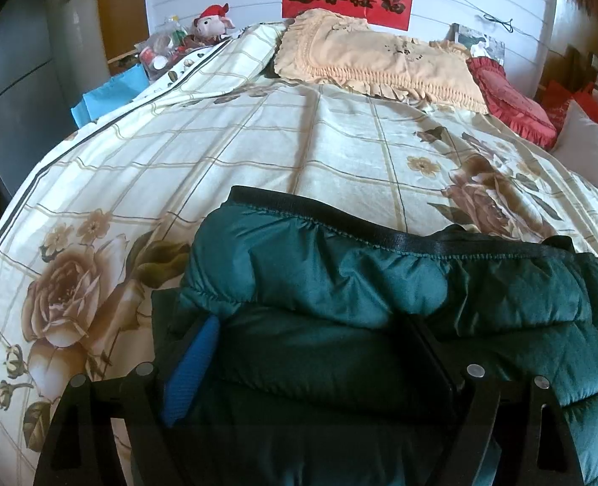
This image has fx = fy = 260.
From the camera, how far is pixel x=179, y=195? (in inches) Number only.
9.8
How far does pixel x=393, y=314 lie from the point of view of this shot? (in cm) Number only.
10.7
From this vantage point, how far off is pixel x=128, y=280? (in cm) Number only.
18.5
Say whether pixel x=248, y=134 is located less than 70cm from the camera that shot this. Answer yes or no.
yes
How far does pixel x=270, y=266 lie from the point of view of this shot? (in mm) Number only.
111
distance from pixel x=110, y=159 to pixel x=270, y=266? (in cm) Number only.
38.5
